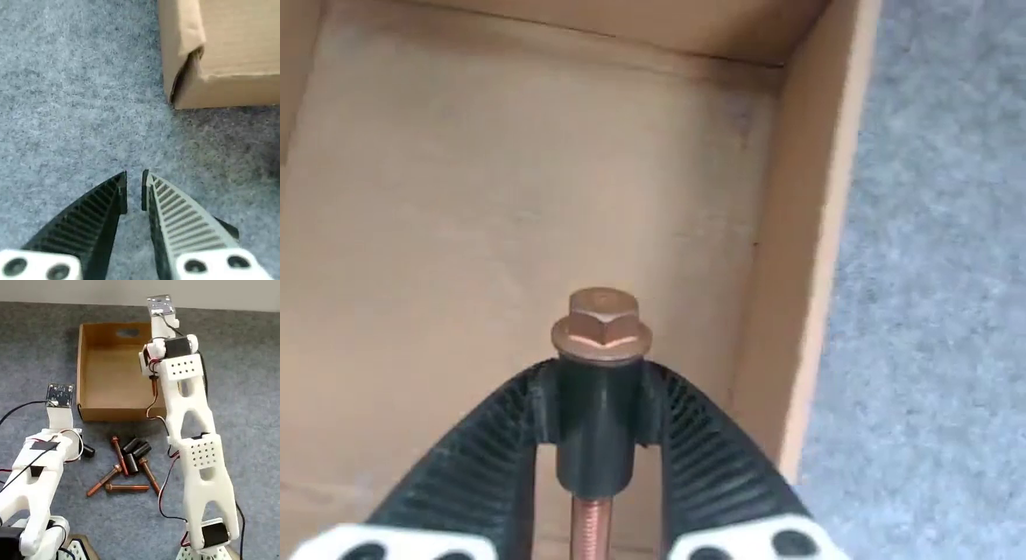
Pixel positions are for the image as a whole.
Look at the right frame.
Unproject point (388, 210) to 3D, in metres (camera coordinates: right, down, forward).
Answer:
(-0.095, -0.022, 0.198)

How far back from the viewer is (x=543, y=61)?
19.8 cm

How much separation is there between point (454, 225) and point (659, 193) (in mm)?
77

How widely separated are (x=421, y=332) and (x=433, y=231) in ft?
0.124

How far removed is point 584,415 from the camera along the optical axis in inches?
4.33

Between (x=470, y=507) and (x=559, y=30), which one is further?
(x=559, y=30)

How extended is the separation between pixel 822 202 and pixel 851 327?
0.075 meters

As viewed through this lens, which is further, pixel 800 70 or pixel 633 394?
pixel 800 70

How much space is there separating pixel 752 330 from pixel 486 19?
14.9 centimetres

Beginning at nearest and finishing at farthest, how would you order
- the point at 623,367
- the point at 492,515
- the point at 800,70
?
1. the point at 492,515
2. the point at 623,367
3. the point at 800,70

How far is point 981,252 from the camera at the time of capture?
0.195 meters

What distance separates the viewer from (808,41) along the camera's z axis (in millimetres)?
176

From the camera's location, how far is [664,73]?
19.7cm

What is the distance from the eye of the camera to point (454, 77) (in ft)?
0.652

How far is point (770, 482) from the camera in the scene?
8.7 cm

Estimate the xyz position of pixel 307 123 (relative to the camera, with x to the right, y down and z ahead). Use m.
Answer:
(-0.126, -0.055, 0.199)

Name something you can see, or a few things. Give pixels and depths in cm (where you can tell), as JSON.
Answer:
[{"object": "cardboard box", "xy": [809, 232], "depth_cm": 14.4}, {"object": "black sleeve", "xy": [595, 437], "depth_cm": 11.2}, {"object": "copper bolt", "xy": [602, 325]}]

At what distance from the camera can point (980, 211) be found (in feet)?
0.643
